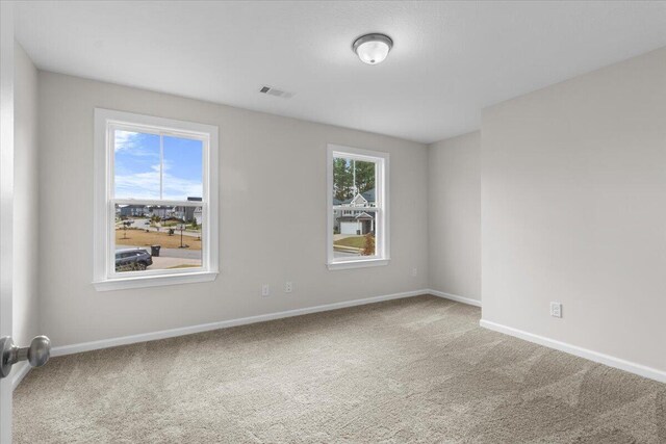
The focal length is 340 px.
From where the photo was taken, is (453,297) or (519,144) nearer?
(519,144)

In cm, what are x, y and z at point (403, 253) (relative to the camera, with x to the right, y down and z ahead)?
(109, 49, 532)

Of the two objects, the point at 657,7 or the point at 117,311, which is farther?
the point at 117,311

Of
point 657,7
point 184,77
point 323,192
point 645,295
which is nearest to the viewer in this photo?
point 657,7

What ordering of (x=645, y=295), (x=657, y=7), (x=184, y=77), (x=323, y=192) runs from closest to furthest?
(x=657, y=7)
(x=645, y=295)
(x=184, y=77)
(x=323, y=192)

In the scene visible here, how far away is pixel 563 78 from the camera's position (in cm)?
307

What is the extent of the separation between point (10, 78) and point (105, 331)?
3.07 metres

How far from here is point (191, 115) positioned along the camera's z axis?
11.9 feet

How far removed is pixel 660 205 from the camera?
2549 millimetres

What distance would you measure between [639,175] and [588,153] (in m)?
0.42

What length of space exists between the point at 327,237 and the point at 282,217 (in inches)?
27.3

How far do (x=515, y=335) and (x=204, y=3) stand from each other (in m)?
3.91

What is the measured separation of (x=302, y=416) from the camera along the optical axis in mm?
2096

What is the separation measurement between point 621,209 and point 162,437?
3613 millimetres

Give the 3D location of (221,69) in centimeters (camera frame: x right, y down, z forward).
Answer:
(-97, -132, 295)

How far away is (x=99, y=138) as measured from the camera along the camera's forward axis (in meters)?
3.14

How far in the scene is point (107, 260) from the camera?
323cm

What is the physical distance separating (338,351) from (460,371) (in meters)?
1.04

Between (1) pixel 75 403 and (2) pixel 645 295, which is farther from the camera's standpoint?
(2) pixel 645 295

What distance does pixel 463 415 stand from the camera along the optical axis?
2090 mm

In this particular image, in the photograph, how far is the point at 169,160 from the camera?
3604 millimetres

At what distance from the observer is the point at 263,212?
4051 mm

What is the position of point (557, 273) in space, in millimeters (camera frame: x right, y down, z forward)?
(2086, 484, 3172)
